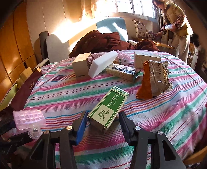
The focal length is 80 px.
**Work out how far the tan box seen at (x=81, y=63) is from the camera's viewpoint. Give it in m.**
0.230

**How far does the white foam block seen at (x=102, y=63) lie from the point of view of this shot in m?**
0.189

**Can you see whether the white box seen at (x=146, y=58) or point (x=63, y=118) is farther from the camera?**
white box seen at (x=146, y=58)

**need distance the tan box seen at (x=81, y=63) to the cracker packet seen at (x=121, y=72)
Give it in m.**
0.125

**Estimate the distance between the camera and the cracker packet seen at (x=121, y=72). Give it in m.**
0.211

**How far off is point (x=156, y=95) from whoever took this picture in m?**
0.135

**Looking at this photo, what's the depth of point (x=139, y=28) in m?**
0.835

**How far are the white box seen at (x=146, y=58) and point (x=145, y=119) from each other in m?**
0.208

